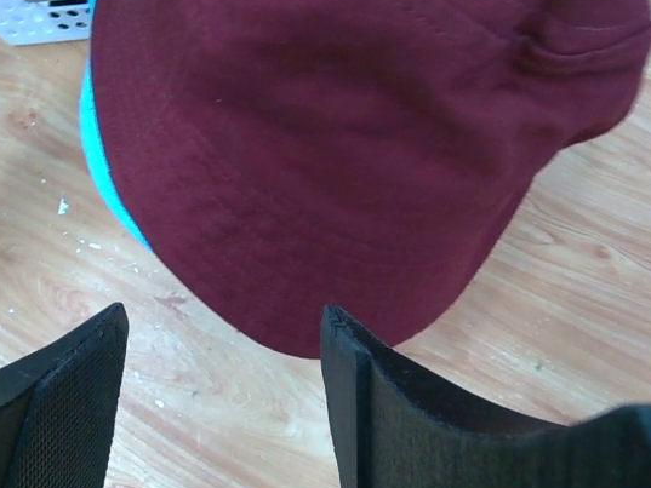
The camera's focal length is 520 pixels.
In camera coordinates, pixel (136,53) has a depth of 180 millimetres.
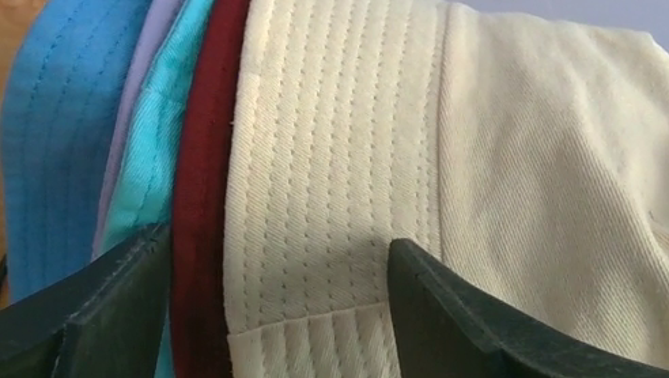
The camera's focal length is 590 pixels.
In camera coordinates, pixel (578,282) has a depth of 141 millimetres.
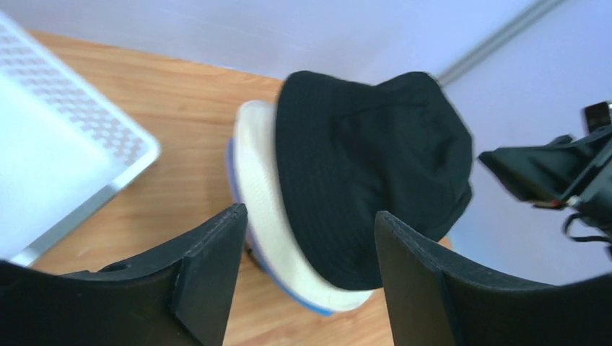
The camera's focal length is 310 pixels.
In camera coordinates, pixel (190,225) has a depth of 396 millimetres.
